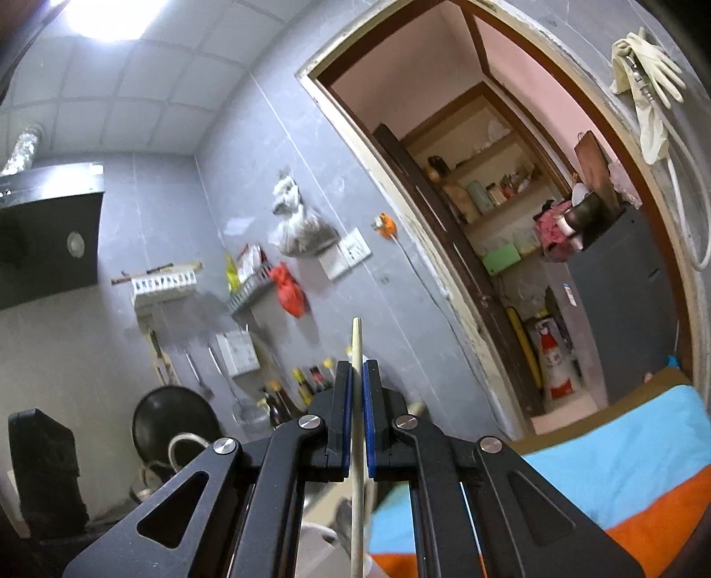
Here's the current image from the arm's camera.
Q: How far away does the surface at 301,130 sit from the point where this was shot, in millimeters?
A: approx. 831mm
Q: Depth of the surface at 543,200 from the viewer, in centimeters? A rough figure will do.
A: approx. 149cm
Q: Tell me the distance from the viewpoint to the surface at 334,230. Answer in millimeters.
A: approx. 828mm
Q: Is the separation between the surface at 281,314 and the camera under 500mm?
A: no
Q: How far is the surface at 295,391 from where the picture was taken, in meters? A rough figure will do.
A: approx. 1.02m
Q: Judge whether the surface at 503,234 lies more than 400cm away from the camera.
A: no
